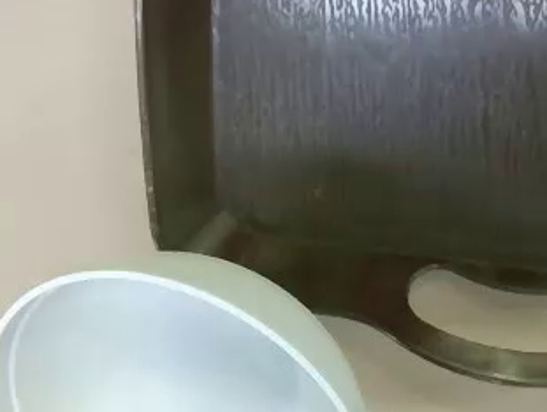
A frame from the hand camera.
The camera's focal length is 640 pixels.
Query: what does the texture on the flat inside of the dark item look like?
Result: streaky, rippled lines
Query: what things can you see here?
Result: a pale bowl and a dark tray with a handle
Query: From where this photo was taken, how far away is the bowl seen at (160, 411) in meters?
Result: approx. 0.187 m
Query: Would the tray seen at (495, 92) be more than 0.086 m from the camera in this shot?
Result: yes
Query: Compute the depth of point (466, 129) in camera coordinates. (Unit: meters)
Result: approx. 0.221 m
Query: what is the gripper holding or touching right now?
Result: no gripper is visible, so it can't be seen holding or touching anything.
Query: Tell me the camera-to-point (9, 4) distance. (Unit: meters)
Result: approx. 0.268 m
